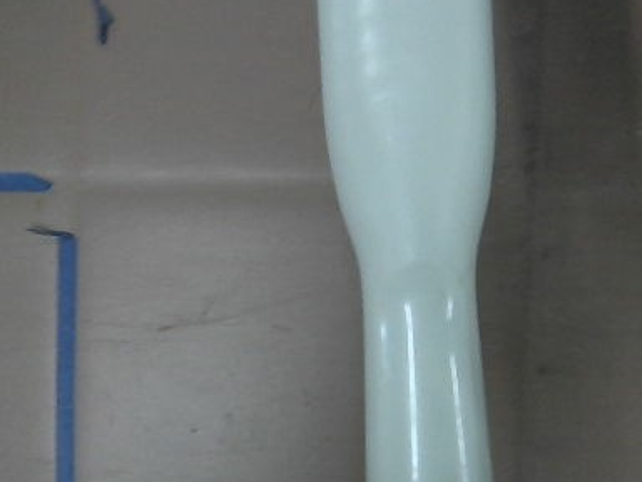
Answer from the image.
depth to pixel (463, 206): 5.7 inches
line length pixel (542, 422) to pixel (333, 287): 5.0 inches
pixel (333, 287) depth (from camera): 15.6 inches
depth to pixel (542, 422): 15.1 inches
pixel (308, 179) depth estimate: 15.6 inches
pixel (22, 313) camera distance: 16.4 inches
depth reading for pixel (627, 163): 14.9 inches
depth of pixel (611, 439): 15.0 inches
